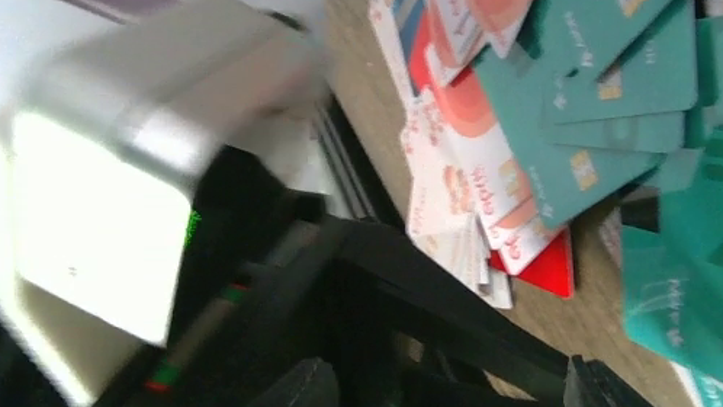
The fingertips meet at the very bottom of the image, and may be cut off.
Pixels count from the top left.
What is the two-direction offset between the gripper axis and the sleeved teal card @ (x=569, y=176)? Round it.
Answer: right 4 cm, up 0 cm
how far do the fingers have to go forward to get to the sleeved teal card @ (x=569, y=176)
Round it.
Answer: 9 cm
